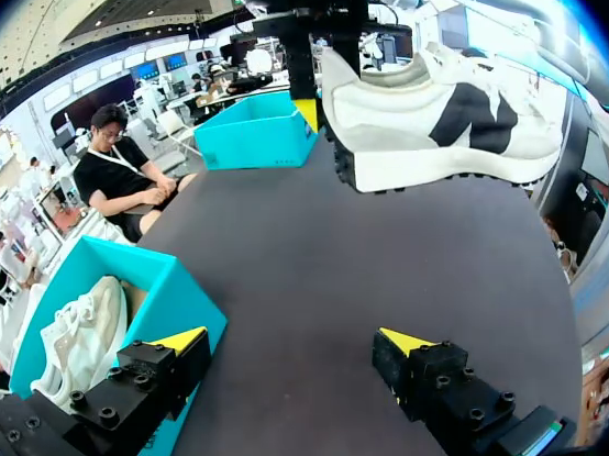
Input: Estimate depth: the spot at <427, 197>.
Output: around 442 mm
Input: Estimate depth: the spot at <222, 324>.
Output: around 286 mm
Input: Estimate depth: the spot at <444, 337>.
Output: around 239 mm
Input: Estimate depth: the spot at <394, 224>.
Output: around 396 mm
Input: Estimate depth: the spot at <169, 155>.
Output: around 1832 mm
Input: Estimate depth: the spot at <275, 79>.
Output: around 2120 mm
